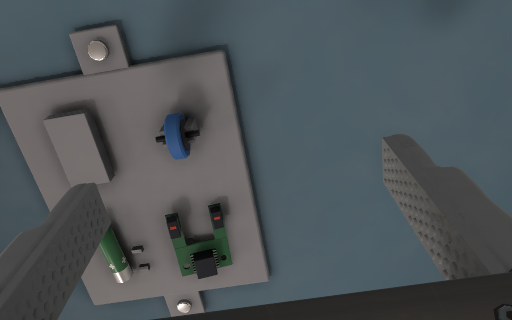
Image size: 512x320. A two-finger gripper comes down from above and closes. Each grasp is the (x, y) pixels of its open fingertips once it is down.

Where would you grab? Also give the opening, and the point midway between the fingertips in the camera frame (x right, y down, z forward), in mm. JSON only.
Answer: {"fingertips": [[151, 131], [223, 126]], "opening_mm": 37, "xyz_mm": [-35, -16, 199]}

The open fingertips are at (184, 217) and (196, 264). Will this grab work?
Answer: No

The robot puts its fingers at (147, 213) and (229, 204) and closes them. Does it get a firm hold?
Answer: No

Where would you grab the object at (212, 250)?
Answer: [[156, 245], [235, 236]]

